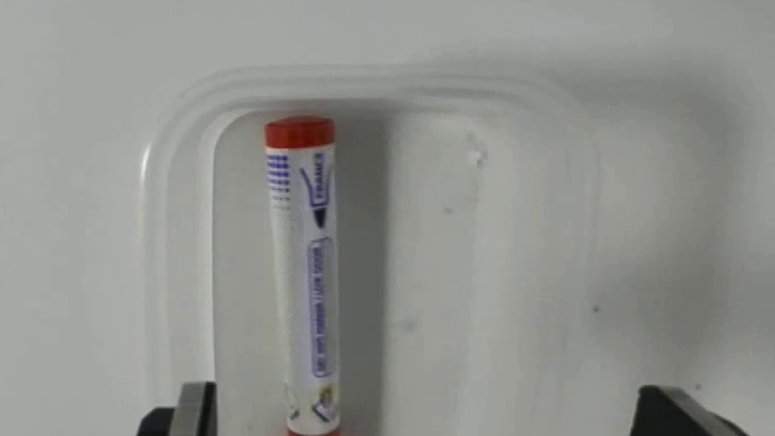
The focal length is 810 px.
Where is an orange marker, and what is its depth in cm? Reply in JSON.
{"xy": [311, 295], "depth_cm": 24.4}
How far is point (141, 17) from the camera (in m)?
0.23
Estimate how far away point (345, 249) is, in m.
0.26
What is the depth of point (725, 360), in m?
0.27
